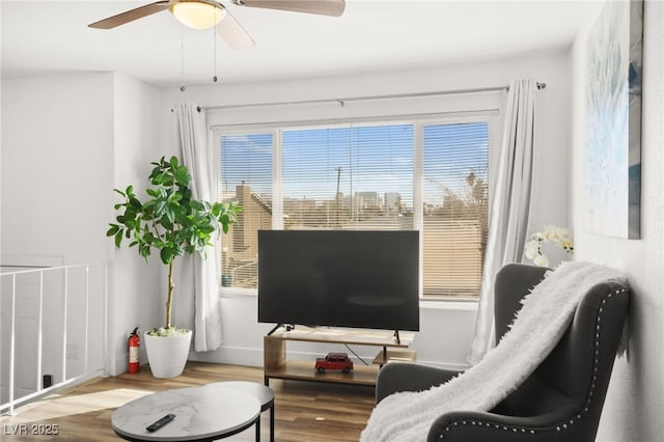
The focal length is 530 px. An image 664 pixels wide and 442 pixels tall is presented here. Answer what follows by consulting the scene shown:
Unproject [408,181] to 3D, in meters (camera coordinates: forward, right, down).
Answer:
(4.39, 0.63, -0.33)

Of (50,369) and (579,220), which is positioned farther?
(50,369)

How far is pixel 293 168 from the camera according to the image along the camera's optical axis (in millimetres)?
4691

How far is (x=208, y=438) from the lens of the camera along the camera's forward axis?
2.05 m

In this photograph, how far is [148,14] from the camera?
2.46 metres

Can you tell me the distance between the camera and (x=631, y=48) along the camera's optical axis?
5.78 feet

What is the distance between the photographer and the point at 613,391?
83.7 inches

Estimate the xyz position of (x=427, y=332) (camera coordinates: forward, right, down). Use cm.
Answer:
(431, 78, 91)

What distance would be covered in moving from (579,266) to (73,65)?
4.01 meters

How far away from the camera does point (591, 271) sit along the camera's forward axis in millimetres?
1879

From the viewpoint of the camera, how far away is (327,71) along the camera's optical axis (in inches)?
172

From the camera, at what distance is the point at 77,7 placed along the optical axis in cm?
304

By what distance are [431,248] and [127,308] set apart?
2.66 meters

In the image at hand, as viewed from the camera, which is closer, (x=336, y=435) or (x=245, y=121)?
(x=336, y=435)

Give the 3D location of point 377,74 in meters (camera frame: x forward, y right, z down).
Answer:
(4.40, 0.38, -1.23)

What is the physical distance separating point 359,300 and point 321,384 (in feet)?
2.65

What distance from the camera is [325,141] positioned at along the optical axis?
15.1 feet

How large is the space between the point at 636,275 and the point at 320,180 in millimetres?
3115

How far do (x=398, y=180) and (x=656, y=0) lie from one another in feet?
9.38

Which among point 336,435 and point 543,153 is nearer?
point 336,435

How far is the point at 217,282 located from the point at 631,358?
3634 mm

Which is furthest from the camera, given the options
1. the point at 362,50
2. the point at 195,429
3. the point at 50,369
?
the point at 50,369

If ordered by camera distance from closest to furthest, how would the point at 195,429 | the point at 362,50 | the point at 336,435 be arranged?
the point at 195,429 → the point at 336,435 → the point at 362,50
